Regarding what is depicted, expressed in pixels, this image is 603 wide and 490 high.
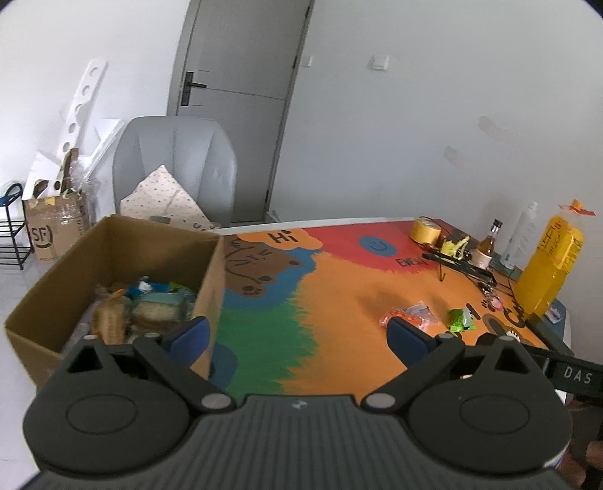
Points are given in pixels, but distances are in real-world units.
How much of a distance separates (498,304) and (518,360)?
57.0 cm

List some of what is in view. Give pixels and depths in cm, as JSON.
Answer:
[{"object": "cardboard box", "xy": [113, 241], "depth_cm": 29.3}]

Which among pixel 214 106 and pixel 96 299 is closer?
pixel 96 299

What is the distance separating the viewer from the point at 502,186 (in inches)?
31.45

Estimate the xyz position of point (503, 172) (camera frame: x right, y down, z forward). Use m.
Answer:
(0.736, -0.288, 0.787)

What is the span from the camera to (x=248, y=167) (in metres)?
1.99

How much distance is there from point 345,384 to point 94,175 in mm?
1749

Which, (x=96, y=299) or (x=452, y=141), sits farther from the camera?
(x=452, y=141)

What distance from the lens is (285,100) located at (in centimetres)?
184.5

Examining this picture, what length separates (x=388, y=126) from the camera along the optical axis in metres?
1.20

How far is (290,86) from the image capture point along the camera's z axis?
179.4 centimetres

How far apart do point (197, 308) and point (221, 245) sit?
4.21 inches

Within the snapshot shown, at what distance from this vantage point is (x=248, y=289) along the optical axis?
1.296ft

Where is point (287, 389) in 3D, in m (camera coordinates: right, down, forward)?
(-0.012, 0.140, 0.265)

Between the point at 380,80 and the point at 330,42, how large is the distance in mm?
557

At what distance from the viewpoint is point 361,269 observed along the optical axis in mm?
512

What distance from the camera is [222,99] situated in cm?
161.6

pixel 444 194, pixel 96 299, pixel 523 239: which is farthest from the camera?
pixel 444 194
